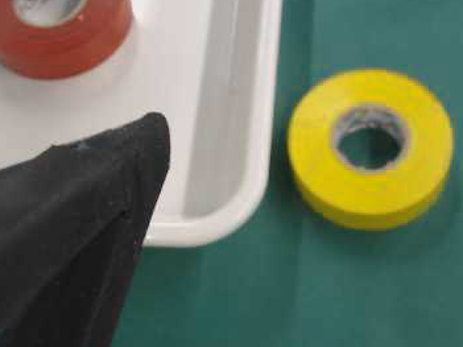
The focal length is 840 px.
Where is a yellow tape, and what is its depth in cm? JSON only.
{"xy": [356, 198], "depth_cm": 36.6}
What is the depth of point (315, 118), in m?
0.388
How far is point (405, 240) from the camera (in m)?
0.375
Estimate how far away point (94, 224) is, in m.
0.124
